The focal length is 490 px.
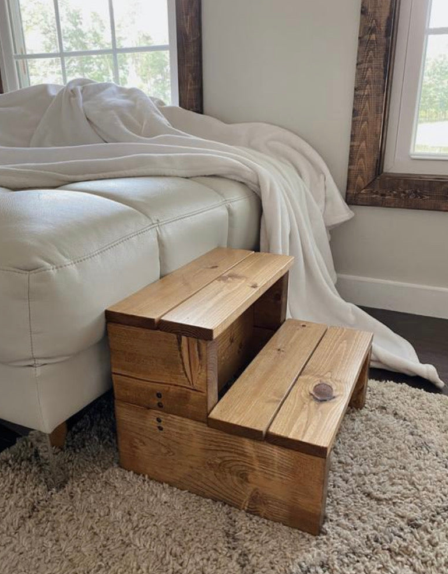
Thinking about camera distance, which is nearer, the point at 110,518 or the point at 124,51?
the point at 110,518

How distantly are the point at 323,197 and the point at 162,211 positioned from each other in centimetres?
90

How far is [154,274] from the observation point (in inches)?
41.5

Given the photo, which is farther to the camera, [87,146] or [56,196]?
[87,146]

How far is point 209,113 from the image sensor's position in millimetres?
2015

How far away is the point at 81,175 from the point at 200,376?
25.4 inches

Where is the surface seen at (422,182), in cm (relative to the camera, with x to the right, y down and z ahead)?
(71, -37, 174)

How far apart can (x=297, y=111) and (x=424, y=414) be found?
1209mm

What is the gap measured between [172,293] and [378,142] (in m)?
1.15

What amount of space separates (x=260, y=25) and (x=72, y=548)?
178 cm

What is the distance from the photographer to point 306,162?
1805 mm

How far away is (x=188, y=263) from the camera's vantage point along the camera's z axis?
1169 mm

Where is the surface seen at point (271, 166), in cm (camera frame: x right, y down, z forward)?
(16, -39, 160)

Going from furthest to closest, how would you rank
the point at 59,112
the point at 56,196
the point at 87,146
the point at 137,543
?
the point at 59,112 > the point at 87,146 > the point at 56,196 > the point at 137,543

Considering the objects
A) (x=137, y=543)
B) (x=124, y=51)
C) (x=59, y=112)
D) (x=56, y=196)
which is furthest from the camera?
(x=124, y=51)

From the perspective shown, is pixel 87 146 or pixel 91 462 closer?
pixel 91 462

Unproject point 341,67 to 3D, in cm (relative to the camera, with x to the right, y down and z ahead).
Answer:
(42, -79, 175)

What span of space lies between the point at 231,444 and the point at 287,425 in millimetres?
114

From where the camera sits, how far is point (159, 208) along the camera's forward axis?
108cm

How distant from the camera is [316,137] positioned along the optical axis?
1865 millimetres

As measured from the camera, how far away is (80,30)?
7.28 feet

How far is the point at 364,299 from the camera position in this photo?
6.43 ft

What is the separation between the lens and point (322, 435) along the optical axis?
0.82 metres
